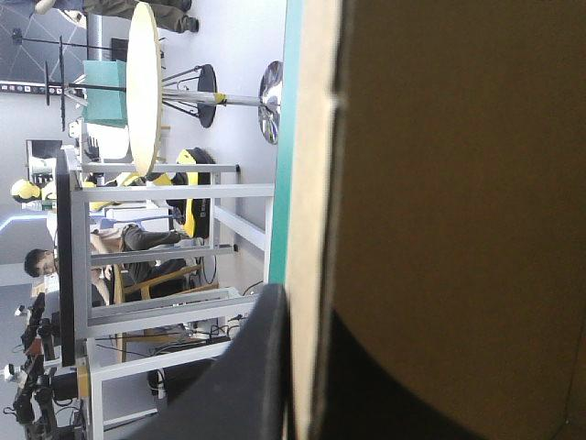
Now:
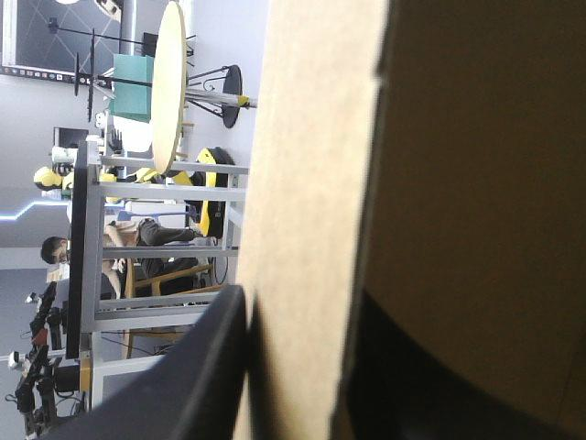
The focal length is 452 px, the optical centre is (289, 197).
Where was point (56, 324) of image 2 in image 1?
[47, 335]
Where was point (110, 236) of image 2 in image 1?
[94, 245]
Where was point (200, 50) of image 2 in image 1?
[171, 52]
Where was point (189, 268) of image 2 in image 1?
[178, 270]
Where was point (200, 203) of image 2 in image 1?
[183, 202]
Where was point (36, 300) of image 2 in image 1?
[25, 312]
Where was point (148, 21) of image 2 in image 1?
[114, 27]
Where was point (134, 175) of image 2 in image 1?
[114, 181]
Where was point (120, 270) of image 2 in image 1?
[107, 278]
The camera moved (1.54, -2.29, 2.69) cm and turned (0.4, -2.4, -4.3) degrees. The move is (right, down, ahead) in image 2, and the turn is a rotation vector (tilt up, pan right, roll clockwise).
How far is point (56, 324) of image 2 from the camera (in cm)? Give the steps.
Match in image 1: (47, 335)
Lens distortion: small
Corrected for the turn = (47, 335) rotated by (-0.4, 2.4, 4.3) degrees = (61, 318)
Shift in y = 318 − 324 = -6 px, too small to triangulate
Depth ≈ 190.1 cm
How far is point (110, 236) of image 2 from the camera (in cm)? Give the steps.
Match in image 1: (94, 245)
Lens distortion: small
Corrected for the turn = (94, 245) rotated by (-0.4, 2.4, 4.3) degrees = (113, 234)
Shift in x = 113 − 110 = 3 px, too small to triangulate
Depth ≈ 347.9 cm
